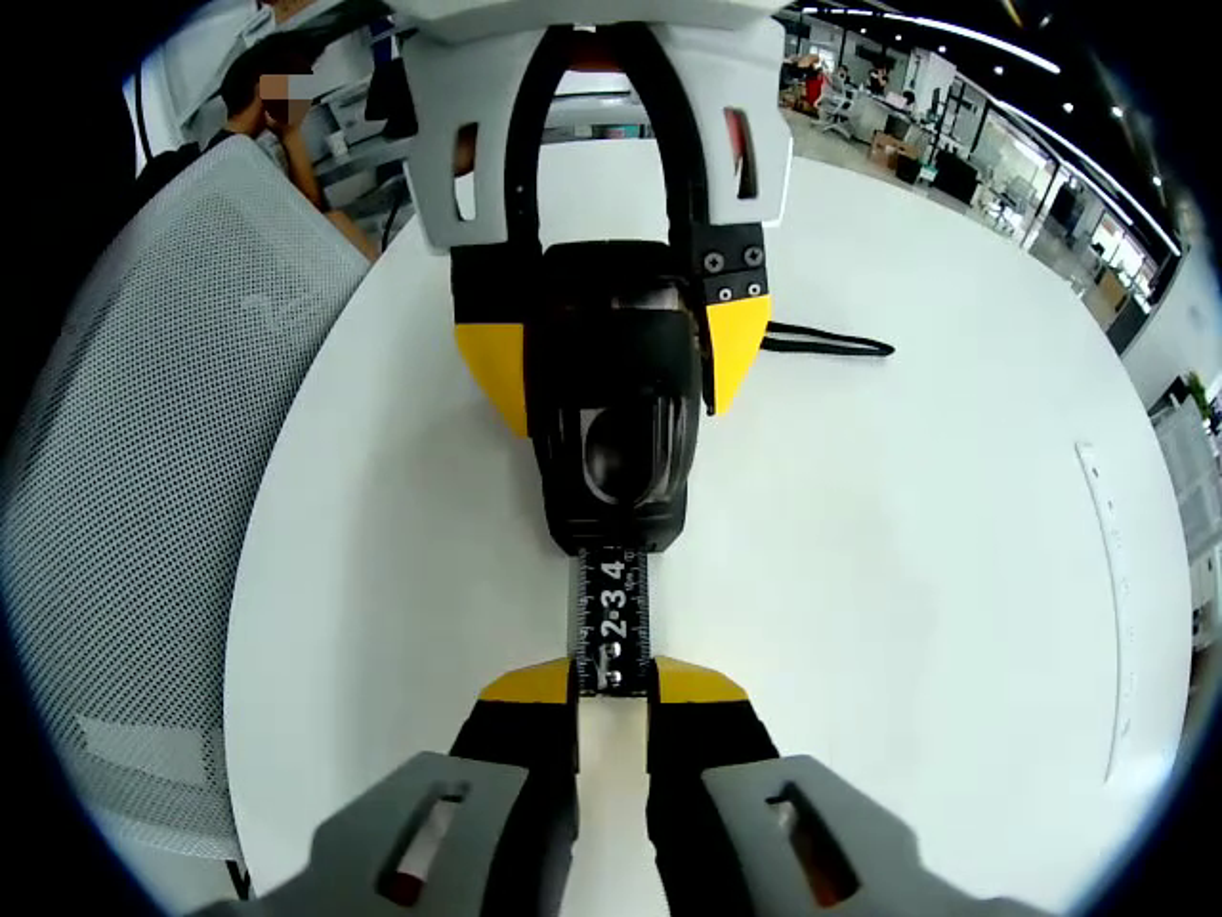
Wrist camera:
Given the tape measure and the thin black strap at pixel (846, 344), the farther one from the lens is the thin black strap.
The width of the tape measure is 2.2 cm.
